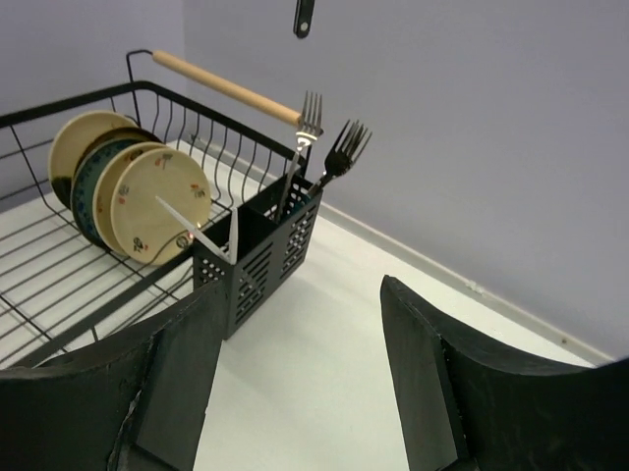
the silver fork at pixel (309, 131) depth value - 43.0 cm
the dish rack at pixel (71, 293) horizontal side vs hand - left
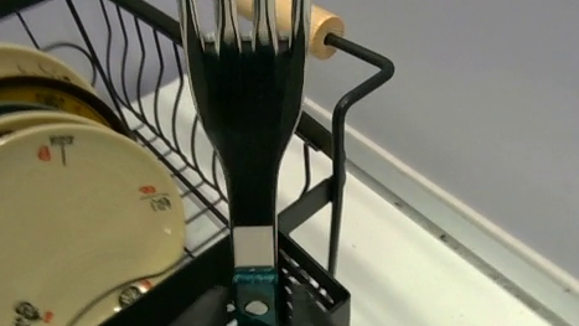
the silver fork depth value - 11.5 cm
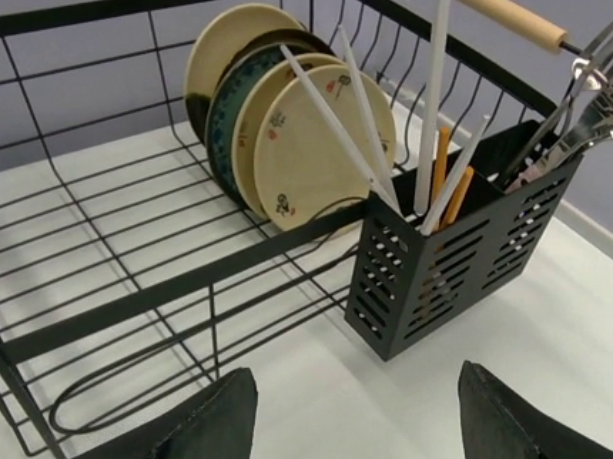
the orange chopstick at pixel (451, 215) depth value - 31.2 cm
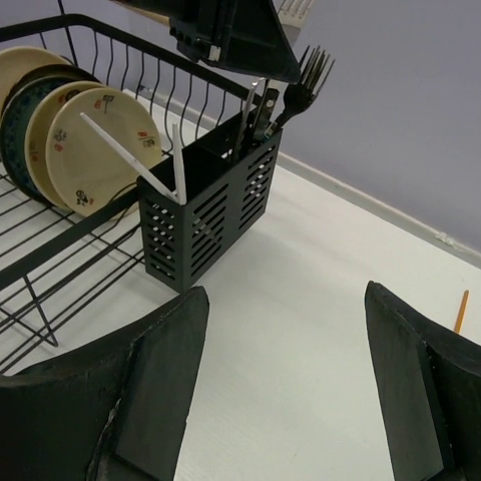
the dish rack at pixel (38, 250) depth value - 26.2 cm
